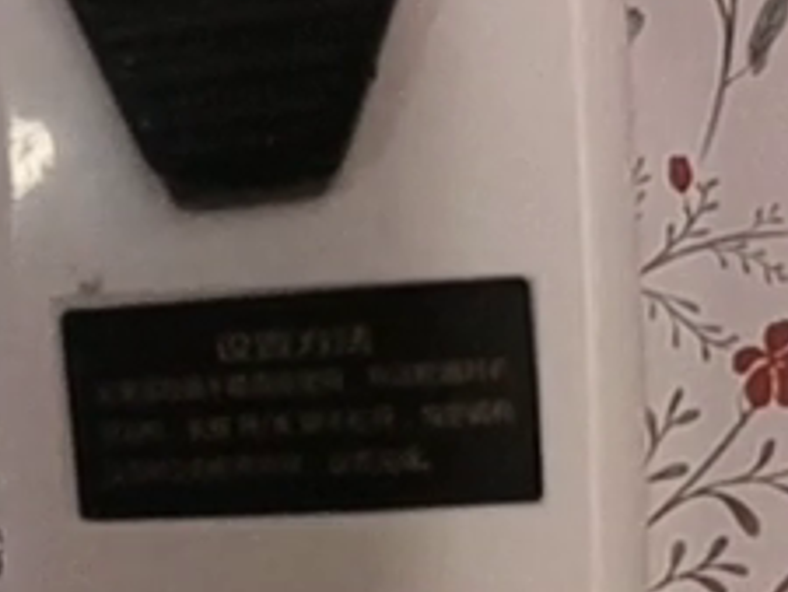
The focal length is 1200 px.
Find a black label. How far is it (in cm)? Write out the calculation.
Location: (348, 401)
Edges: (72, 418), (533, 389)
Size in the image = √((533 - 72)² + (418 - 389)²) = 462 px
True size ≈ 3.6 cm
Depth = focal length · true size / size in the image = 1200 · 3.6 / 462 = 9.4 cm
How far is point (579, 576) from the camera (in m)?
0.09
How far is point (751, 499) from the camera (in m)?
0.25
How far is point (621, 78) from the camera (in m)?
0.09
